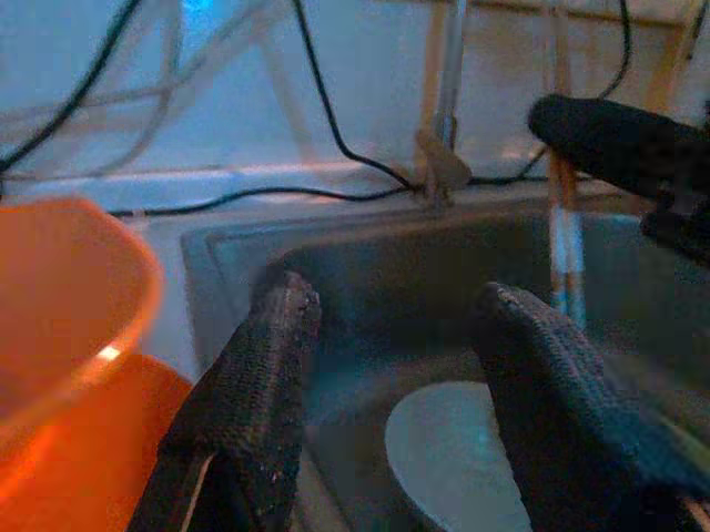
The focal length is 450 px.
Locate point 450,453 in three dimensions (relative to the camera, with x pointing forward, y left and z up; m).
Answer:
(0.360, -0.074, -0.149)

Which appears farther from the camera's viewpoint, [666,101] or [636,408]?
[666,101]

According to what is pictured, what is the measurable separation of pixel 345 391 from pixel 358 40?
0.343 m

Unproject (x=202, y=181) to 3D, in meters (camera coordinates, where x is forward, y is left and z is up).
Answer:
(0.427, 0.150, 0.084)

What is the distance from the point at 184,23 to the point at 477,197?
33.8cm

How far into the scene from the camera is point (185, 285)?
0.296m

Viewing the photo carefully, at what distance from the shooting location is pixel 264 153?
0.451m

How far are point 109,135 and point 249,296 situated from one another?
219mm

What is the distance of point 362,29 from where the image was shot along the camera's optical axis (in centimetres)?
43.4

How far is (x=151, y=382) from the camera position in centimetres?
18.8

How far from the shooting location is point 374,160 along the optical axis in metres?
0.500

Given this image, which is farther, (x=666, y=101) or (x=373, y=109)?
(x=666, y=101)

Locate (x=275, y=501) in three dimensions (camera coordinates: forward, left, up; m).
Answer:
(0.062, 0.012, -0.032)

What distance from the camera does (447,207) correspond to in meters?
0.475

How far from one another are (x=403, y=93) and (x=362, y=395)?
0.318 m

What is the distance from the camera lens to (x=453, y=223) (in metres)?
0.448

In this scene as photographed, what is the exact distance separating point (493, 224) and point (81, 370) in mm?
419

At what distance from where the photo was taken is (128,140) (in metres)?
0.394

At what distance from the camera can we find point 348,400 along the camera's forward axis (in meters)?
0.418

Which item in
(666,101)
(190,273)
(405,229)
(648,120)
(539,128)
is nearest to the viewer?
(648,120)

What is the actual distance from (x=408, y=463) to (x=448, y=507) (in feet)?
0.128

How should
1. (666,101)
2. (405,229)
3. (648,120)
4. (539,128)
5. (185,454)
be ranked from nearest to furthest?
(185,454) → (648,120) → (539,128) → (405,229) → (666,101)

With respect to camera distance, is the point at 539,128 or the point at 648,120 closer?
the point at 648,120
